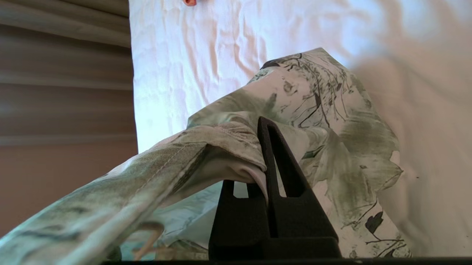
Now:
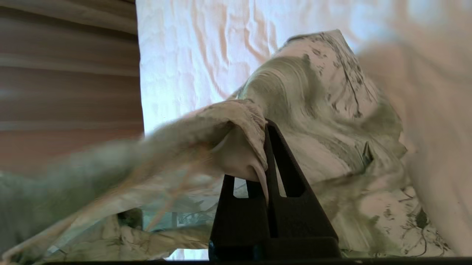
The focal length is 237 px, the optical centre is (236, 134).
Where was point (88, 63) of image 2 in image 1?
[85, 78]
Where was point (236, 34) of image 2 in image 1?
[226, 49]
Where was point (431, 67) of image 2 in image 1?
[428, 85]
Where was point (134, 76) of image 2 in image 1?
[131, 90]
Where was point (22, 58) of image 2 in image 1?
[18, 74]
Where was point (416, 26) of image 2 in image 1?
[410, 41]
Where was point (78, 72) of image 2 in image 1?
[75, 87]
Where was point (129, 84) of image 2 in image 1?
[126, 98]
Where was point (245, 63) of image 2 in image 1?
[235, 79]
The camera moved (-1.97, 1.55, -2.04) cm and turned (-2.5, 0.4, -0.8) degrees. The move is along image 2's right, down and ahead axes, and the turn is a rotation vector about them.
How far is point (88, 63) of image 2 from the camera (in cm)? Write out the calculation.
Same point in image 1: (85, 78)
Lens distortion: small
Corrected for the turn = (85, 78) rotated by (2.5, -0.4, 0.8) degrees = (82, 65)
Disparity in x = 82 - 88 = -6 px, too small to triangulate
Depth by eye ~ 127.0 cm
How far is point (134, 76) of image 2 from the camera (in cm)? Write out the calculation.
Same point in image 1: (131, 90)
Lens distortion: small
Corrected for the turn = (131, 90) rotated by (2.5, -0.4, 0.8) degrees = (129, 78)
Disparity in x = 129 - 134 = -5 px, too small to triangulate
Depth by eye ~ 146.0 cm
